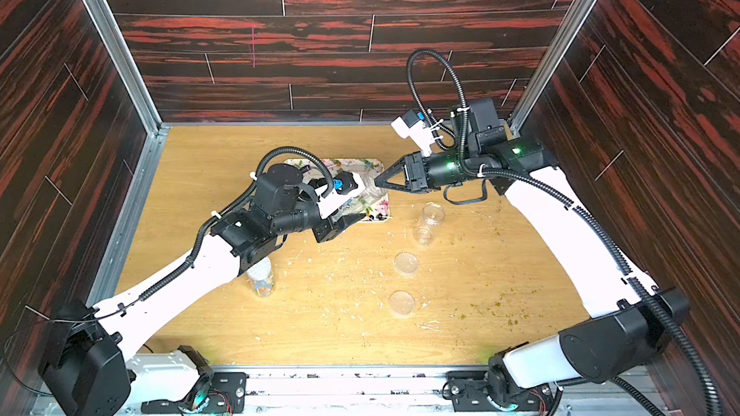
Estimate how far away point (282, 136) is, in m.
1.21
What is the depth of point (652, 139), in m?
0.74
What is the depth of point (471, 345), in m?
0.81
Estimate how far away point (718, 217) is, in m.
0.63
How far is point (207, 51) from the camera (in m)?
1.03
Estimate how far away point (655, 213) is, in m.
0.74
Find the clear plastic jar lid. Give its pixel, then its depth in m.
(407, 264), 0.924 m
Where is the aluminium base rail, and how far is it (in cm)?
(301, 400), 75.0 cm
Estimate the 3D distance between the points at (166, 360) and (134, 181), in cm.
67.4
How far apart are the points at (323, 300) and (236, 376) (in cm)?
23.7
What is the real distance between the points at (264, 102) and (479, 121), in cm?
74.1
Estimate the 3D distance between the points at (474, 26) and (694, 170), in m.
0.55
